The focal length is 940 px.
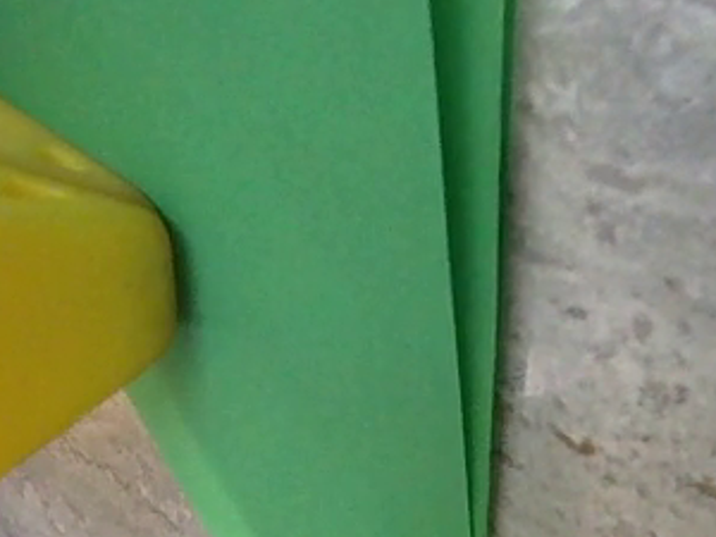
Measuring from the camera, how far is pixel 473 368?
0.075m

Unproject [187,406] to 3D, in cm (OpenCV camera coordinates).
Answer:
(-1.9, 1.5, 10.0)

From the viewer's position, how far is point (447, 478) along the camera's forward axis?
79 millimetres

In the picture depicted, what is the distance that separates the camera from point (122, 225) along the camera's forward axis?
0.087m

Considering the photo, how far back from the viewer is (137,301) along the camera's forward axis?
8.9cm

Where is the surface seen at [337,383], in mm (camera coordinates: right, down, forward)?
(-2, 10, 85)

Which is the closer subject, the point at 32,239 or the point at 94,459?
the point at 32,239

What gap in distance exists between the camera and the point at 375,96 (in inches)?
2.88

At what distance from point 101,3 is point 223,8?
0.057 feet

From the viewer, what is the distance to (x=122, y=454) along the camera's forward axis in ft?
0.373

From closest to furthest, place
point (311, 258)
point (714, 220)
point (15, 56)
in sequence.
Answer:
point (714, 220) < point (311, 258) < point (15, 56)

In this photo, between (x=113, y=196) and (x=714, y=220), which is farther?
(x=113, y=196)

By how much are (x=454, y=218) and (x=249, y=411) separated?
0.033 metres

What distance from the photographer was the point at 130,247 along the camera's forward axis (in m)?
0.087

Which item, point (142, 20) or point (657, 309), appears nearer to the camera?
point (657, 309)

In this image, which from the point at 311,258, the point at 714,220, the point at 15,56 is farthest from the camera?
the point at 15,56

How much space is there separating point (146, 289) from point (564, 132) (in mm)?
44

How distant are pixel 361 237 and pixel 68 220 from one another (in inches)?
1.02

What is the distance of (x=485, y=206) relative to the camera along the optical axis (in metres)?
0.071

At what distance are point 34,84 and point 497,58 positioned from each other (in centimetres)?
5.8

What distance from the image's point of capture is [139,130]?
3.67 inches

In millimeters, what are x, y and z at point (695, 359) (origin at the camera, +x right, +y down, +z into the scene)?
(24, 6, 65)
